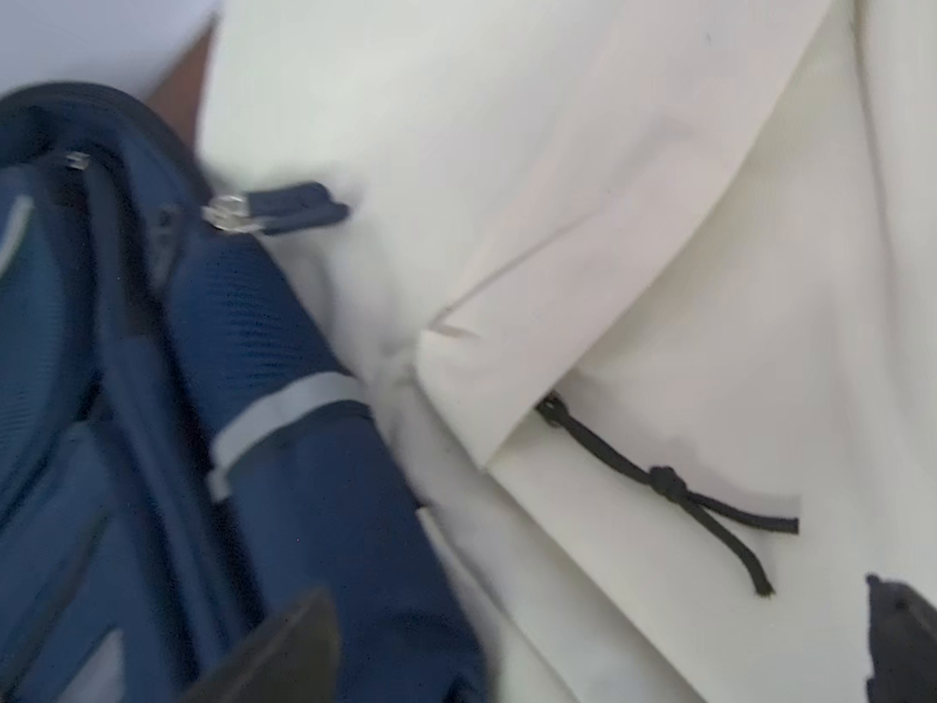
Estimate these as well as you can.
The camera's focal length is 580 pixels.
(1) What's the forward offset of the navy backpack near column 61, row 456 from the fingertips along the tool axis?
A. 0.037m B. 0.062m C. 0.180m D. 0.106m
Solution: D
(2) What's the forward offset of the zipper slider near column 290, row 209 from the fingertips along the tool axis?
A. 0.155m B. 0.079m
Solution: A
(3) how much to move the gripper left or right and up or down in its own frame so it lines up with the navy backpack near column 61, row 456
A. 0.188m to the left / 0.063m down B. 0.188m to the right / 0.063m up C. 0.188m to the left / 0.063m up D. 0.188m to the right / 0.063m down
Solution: A
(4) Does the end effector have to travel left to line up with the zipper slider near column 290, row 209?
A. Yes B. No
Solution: A
